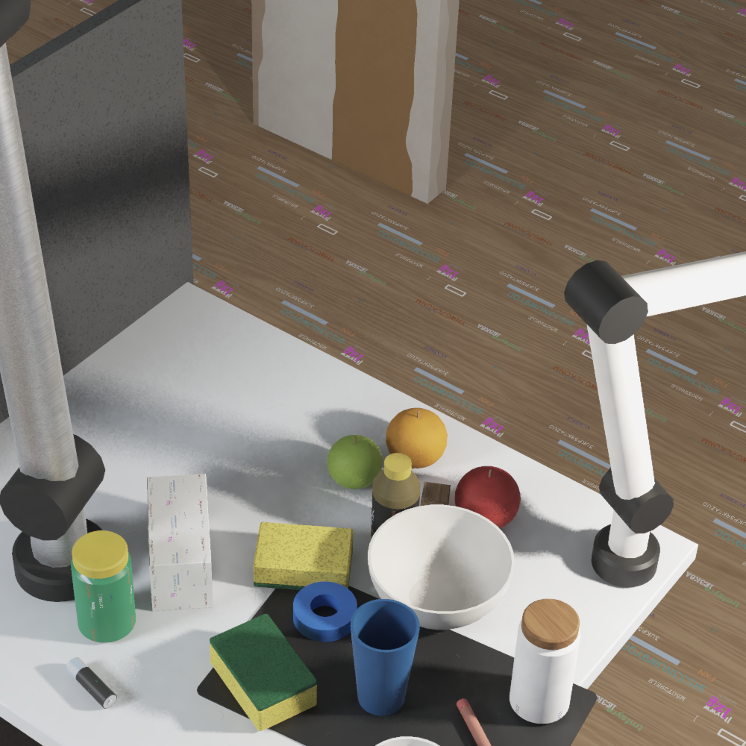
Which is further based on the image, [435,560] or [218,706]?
[435,560]

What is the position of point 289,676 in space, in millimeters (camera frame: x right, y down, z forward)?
(-85, 310, 1899)

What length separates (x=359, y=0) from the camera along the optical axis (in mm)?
3596

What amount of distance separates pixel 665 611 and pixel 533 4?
187.7 cm

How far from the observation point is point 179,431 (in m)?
2.222

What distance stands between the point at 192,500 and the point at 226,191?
72.44 inches

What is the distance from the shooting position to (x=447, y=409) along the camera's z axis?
3334 millimetres

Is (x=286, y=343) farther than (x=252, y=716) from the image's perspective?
Yes

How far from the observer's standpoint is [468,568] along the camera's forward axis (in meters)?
2.053

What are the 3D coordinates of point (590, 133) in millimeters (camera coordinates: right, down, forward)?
(468, -514, 3996)

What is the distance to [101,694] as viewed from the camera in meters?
1.904

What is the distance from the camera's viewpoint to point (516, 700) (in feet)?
6.243

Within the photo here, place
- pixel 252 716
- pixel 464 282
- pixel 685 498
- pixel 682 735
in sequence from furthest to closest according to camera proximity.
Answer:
pixel 464 282 → pixel 685 498 → pixel 682 735 → pixel 252 716

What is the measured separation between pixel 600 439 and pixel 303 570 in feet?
4.468

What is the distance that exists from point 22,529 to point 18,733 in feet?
2.298

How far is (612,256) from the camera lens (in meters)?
3.681

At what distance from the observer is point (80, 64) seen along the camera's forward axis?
2.060m
